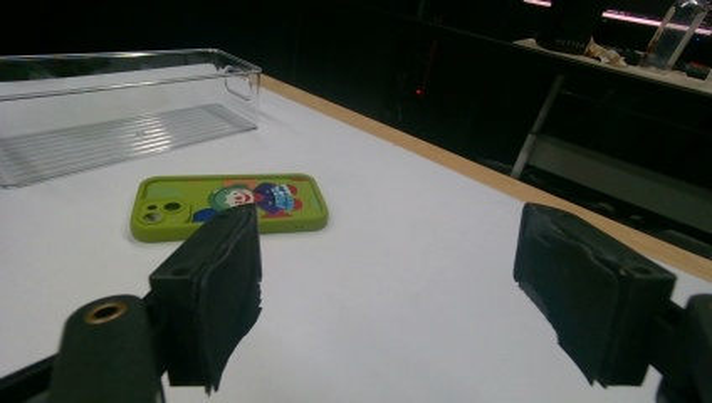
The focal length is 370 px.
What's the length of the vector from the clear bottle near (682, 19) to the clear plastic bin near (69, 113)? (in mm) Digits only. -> 1384
